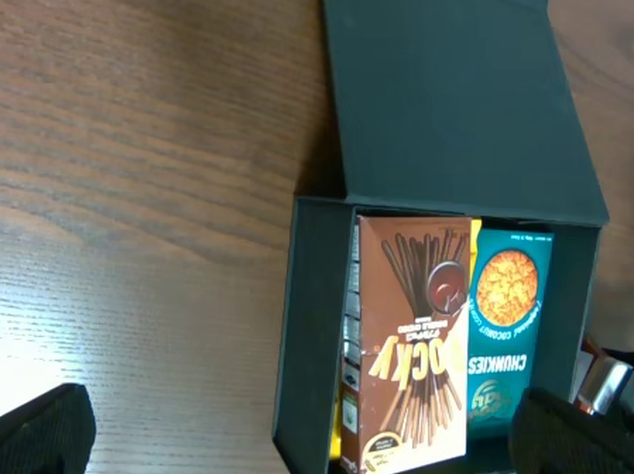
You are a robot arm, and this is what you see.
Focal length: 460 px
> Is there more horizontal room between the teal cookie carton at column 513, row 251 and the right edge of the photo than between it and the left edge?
No
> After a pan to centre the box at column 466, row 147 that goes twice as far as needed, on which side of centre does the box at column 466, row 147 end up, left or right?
Left
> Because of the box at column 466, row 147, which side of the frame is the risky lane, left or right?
Right
